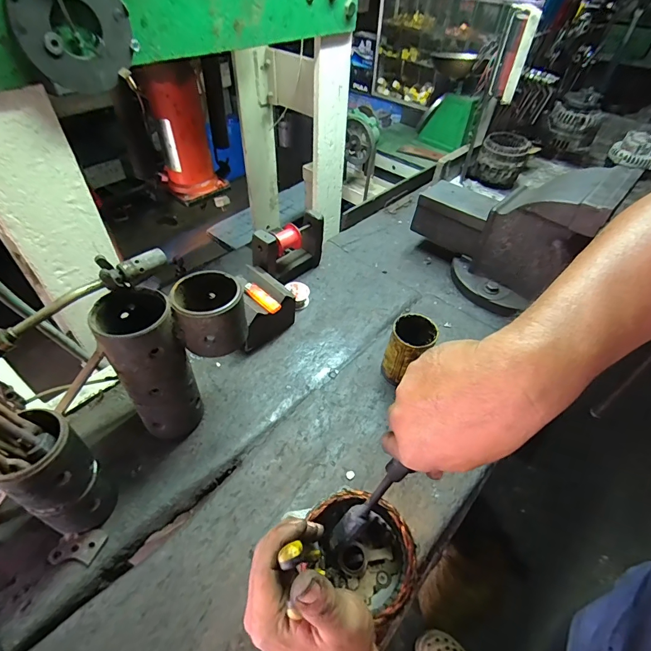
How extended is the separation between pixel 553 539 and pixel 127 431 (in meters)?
1.435

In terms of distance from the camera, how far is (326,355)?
28.20 inches

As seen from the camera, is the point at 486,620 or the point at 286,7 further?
the point at 486,620

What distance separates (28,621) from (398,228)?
103.9 centimetres

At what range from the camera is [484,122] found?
1.223 metres

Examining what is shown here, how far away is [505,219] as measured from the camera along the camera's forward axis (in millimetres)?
736

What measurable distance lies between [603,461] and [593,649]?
4.501ft

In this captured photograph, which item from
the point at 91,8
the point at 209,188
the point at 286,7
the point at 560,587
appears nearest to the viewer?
the point at 91,8

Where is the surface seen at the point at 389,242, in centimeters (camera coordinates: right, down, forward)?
(17.1, -22.2, 101.2)

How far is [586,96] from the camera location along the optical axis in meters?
1.178

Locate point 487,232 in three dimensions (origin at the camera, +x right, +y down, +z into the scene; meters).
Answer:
(0.338, -0.194, 0.787)

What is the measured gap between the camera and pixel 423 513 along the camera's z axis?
526 mm

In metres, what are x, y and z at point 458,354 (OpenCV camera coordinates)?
(0.099, 0.022, 0.281)

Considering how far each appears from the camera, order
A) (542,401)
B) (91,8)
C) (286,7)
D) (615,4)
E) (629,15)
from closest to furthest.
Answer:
(542,401), (91,8), (286,7), (615,4), (629,15)

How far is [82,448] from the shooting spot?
1.464 ft

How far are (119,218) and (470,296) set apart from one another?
2447 mm

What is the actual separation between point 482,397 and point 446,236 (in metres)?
0.709

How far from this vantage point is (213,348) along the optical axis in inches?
19.60

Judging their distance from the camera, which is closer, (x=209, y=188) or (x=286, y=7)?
(x=286, y=7)

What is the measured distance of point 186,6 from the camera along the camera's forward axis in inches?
22.55

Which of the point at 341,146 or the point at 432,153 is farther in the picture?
the point at 432,153

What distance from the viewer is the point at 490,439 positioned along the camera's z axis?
0.257 metres

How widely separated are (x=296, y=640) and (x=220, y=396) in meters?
0.422
